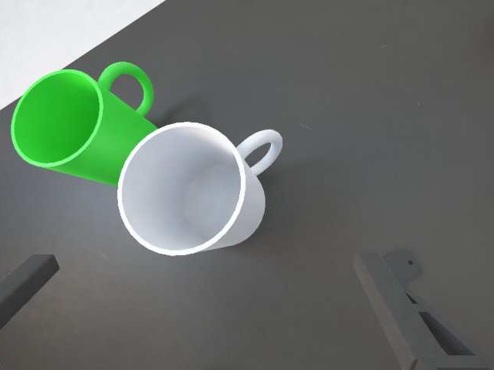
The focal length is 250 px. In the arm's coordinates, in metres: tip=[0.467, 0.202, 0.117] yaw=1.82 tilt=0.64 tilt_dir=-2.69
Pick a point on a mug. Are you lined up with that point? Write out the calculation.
Mug: at (193, 189)
Going straight down, the gripper lands at: (263, 242)
Gap right in the picture ≈ -0.076 m
Gap up in the picture ≈ 0.057 m
Picture right, in the arm's axes = (cos(yaw), sin(yaw)) = (cos(1.82), sin(1.82)) = (-0.247, 0.969)
Picture up, in the arm's axes = (-sin(yaw), cos(yaw)) = (-0.969, -0.247)
Move = gap right × picture right + gap up × picture up = -0.076 × (-0.247, 0.969) + 0.057 × (-0.969, -0.247) = (-0.036, -0.088) m
Target = tip + move = (0.467, 0.202) + (-0.036, -0.088) = (0.431, 0.114) m
Distance to move = √((-0.036)² + (-0.088)²) = 0.095 m
Lined up (within 0.02 m)? 0.095 ≥ 0.02, so no
